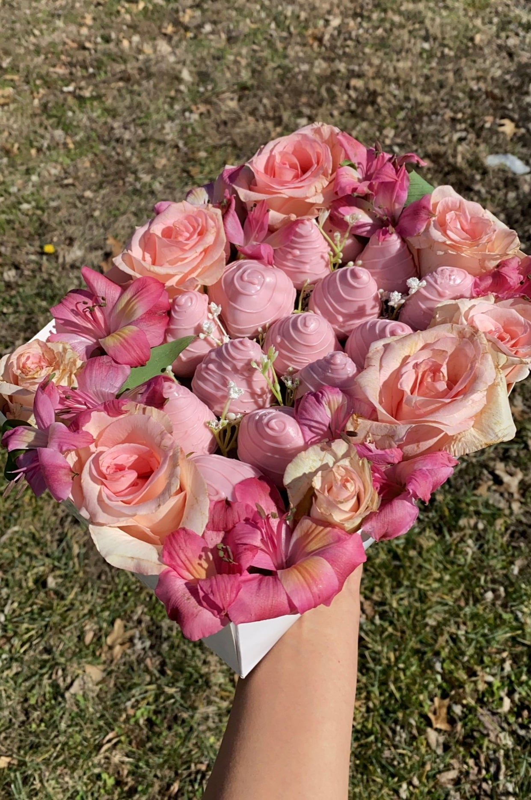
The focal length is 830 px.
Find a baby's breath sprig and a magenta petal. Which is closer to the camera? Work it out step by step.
Baby's breath sprig: pixel (269, 373), depth ≈ 43.3 cm
Magenta petal: pixel (186, 606), depth ≈ 35.6 cm
Compare the depths: 35.6 < 43.3
Answer: magenta petal
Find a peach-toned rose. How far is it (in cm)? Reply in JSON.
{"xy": [136, 485], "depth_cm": 37.8}
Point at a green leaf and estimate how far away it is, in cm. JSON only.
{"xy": [157, 362], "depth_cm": 43.1}
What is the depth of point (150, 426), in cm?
37.4
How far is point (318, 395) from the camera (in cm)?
40.5
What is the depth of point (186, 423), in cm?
40.9
